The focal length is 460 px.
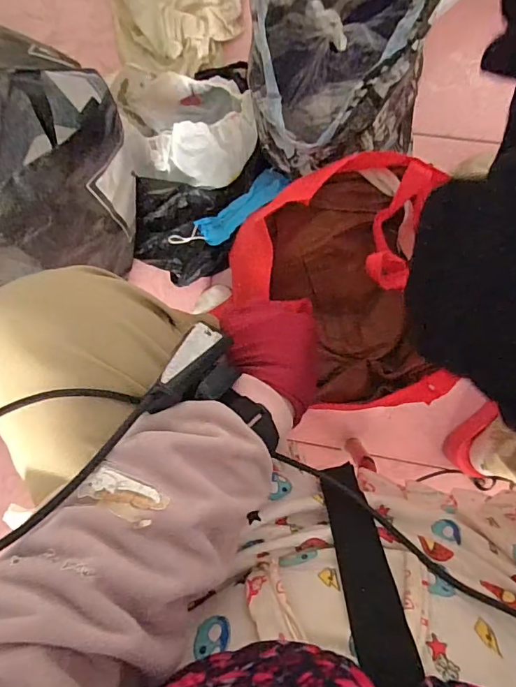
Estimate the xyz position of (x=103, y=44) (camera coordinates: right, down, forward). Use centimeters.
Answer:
(-26.2, -50.7, 78.7)

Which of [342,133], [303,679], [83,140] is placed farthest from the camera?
[83,140]

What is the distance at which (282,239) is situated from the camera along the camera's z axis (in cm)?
47.3

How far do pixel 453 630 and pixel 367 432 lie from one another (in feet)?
1.51

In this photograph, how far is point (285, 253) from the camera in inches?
18.78

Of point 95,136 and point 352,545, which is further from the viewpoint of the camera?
point 95,136

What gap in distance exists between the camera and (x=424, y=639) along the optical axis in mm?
257

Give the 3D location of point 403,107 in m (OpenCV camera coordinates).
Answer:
(0.173, -0.281, 0.554)

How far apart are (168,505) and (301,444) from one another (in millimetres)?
514

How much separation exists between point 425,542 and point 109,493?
0.22m

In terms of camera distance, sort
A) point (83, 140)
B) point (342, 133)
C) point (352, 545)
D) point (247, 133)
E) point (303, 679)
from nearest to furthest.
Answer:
1. point (303, 679)
2. point (352, 545)
3. point (342, 133)
4. point (83, 140)
5. point (247, 133)

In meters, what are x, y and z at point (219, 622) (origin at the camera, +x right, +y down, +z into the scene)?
(-0.023, 0.170, 0.283)

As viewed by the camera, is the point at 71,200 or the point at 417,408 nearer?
the point at 71,200

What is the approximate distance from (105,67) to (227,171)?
0.972 ft

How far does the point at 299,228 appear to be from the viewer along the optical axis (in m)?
0.46

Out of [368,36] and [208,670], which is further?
[368,36]

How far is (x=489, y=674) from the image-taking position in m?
0.25

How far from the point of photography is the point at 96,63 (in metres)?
0.77

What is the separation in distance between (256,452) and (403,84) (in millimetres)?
457

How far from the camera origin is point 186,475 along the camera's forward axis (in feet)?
0.82

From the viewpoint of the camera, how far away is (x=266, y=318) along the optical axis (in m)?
0.36

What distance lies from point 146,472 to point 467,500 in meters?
0.34

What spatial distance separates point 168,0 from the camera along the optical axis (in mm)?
692
